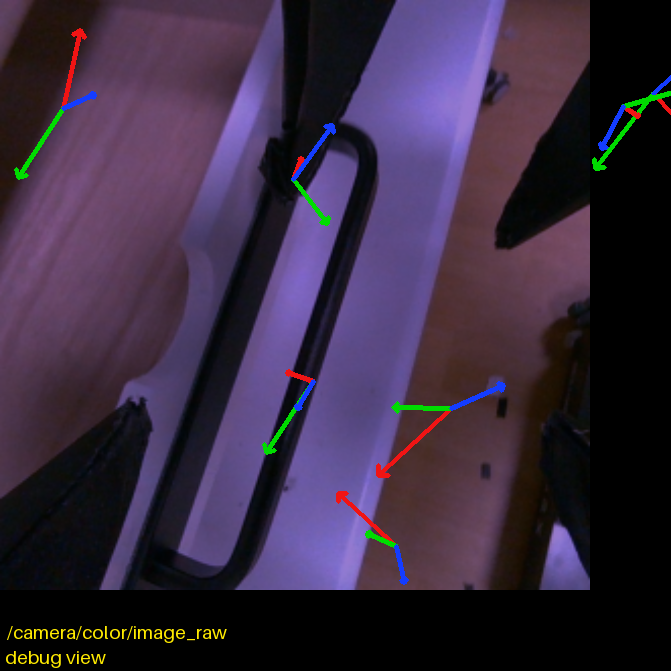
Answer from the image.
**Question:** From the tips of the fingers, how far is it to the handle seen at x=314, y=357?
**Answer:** About 2 inches

